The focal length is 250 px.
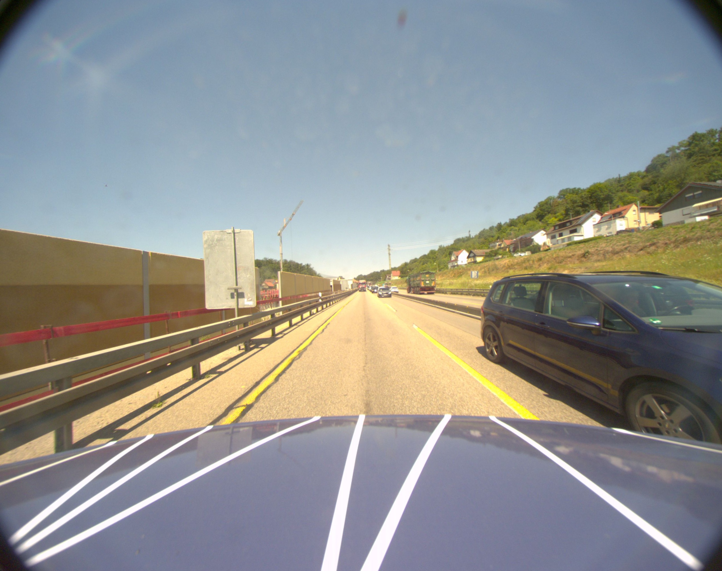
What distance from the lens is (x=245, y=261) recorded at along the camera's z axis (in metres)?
6.59

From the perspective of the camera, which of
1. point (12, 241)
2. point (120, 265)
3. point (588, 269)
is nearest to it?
point (12, 241)

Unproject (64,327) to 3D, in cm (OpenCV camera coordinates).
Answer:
(-785, 102, 668)

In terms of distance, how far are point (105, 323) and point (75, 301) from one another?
3.41 ft

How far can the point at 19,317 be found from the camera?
5836 millimetres

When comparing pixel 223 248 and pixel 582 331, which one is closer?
pixel 582 331

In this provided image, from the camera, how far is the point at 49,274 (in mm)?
6451

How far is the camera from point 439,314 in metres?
13.8

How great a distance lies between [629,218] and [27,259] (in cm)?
9639

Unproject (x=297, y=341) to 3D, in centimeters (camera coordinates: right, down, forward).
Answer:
(-208, 169, 813)

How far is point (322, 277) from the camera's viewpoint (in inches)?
1889

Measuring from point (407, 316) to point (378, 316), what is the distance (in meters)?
1.64

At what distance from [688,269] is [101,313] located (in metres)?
40.9

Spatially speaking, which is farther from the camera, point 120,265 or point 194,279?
point 194,279

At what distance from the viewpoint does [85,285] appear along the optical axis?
7259mm

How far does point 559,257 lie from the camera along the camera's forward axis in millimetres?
57082

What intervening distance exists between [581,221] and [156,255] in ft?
327

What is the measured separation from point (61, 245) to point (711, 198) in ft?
283

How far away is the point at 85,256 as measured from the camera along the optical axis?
7264mm

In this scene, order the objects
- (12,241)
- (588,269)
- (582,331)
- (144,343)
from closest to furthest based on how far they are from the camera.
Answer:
(582,331) → (12,241) → (144,343) → (588,269)

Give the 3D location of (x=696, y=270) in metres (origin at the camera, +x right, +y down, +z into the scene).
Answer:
(28.56, -1.54, 21.69)

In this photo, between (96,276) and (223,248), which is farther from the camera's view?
(96,276)

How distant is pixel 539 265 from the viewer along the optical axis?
61.0 m
